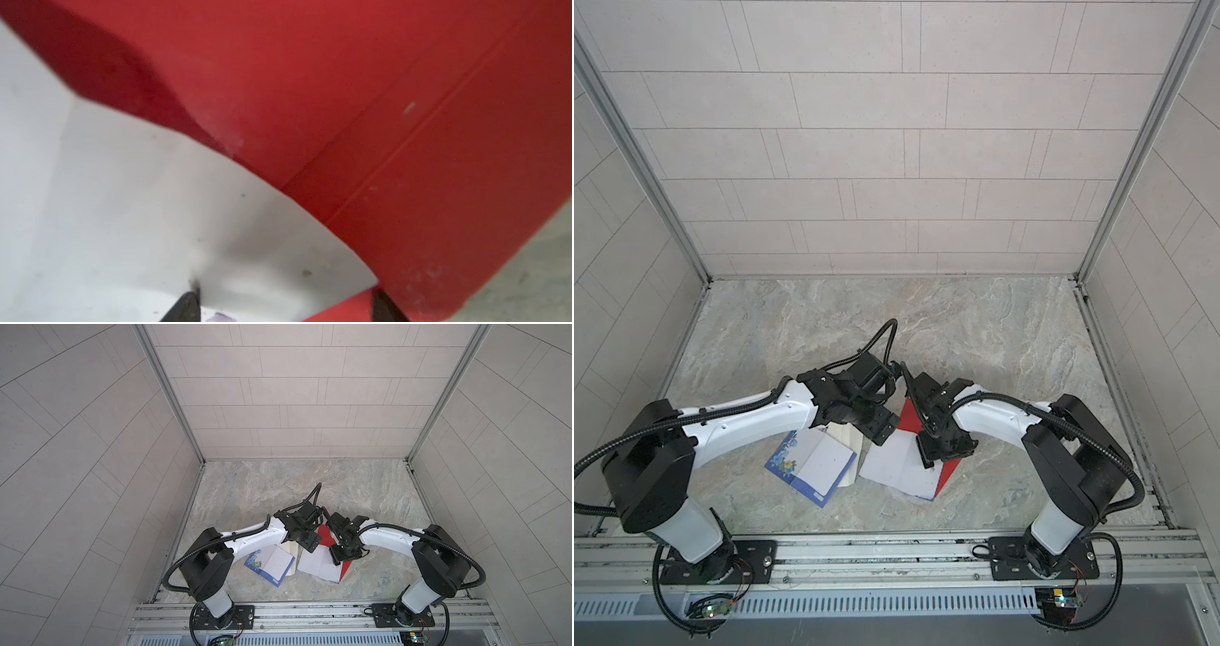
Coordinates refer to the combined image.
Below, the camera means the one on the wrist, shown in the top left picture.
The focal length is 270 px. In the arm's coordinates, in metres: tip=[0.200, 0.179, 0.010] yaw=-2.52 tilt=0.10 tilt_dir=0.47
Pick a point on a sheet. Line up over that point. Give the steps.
Sheet: pixel (29, 185)
Where the gripper would land: (276, 301)
Offset right in the image ≈ -0.064 m
Offset up in the image ≈ 0.047 m
Image right, in the arm's axes = (cos(yaw), sin(yaw)) = (cos(-2.52), sin(-2.52)) = (-0.813, -0.582)
Image up, in the arm's axes = (-sin(yaw), cos(yaw)) = (0.582, -0.813)
Move = offset right × image right + offset up × image up = -0.064 × (-0.813, -0.582) + 0.047 × (0.582, -0.813) = (0.079, -0.001) m
New position = tip + move = (0.200, 0.179) + (0.079, -0.001) = (0.279, 0.178) m
Length of the move = √(0.079² + (-0.001)²) = 0.079 m
Already lined up (within 0.02 m)? 0.079 ≥ 0.02, so no
